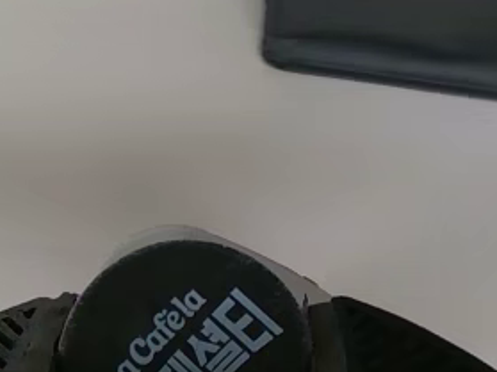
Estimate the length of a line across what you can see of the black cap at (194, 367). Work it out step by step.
Actual span ≈ 3.6 cm
Edge pixels: (61, 367), (307, 367)
Span in pixels = 307 − 61 = 246 px
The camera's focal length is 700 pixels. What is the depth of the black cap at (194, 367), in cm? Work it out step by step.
Depth = focal length × actual span ÷ span in pixels = 700 × 3.6 ÷ 246 = 10.2 cm
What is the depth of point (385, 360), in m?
0.10
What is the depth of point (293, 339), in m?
0.10
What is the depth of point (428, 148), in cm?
37.8
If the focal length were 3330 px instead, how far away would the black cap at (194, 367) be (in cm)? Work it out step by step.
Depth = focal length × actual span ÷ span in pixels = 3330 × 3.6 ÷ 246 = 48.7 cm
